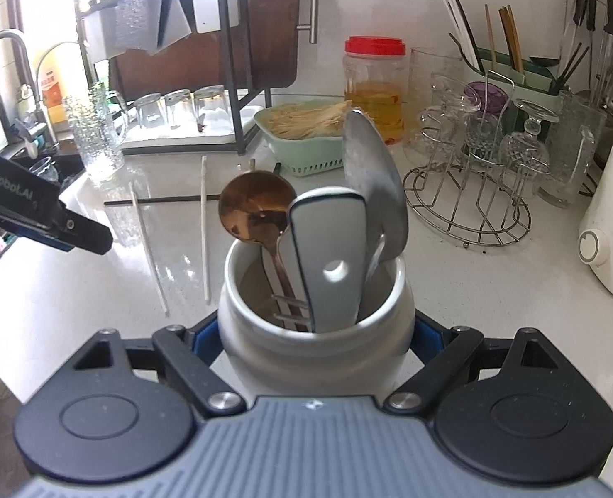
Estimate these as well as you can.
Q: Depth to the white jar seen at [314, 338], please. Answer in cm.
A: 8.1 cm, roughly.
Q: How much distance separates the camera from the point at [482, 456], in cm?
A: Around 3.5 cm.
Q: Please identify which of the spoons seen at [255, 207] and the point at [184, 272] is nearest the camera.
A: the spoons seen at [255, 207]
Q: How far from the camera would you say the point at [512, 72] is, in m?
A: The camera is 0.317 m from the point at [512, 72].
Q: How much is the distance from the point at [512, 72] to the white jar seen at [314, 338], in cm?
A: I'd say 47.6 cm.
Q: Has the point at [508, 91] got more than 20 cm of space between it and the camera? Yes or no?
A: yes
